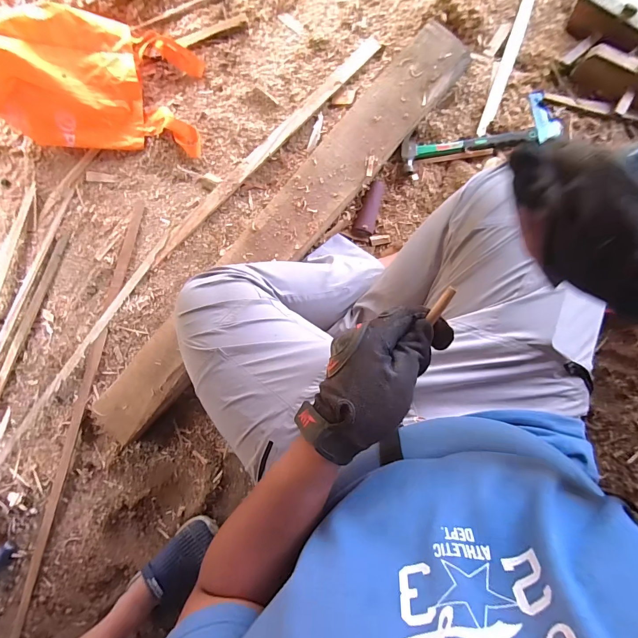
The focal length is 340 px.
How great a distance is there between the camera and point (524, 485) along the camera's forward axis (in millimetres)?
278

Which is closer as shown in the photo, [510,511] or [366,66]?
[510,511]

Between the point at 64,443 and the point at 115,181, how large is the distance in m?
0.641

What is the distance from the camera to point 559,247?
252 millimetres

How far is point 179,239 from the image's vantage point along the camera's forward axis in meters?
0.793

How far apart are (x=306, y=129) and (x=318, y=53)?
190 millimetres

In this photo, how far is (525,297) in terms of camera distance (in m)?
0.431

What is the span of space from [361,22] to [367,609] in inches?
41.58

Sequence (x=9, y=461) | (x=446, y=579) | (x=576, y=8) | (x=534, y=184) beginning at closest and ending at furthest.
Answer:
(x=446, y=579) → (x=534, y=184) → (x=576, y=8) → (x=9, y=461)

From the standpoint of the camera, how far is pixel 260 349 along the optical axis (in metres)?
0.497

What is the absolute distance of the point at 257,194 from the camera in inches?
31.44

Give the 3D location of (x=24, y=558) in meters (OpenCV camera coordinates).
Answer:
(-0.679, 0.551, 0.748)

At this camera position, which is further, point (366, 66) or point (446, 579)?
point (366, 66)

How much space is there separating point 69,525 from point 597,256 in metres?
1.050

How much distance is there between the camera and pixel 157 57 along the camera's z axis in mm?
828

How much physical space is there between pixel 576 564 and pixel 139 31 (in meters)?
1.214

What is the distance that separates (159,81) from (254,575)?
1.053m

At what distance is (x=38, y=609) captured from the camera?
0.737 metres

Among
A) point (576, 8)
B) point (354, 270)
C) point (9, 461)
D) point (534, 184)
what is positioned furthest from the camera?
point (9, 461)

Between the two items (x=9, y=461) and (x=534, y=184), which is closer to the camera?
(x=534, y=184)

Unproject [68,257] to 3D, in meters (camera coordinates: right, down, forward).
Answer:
(-0.624, -0.152, 0.819)

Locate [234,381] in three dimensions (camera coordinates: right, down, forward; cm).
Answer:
(-12.4, 9.1, 48.7)

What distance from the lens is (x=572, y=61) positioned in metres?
0.697
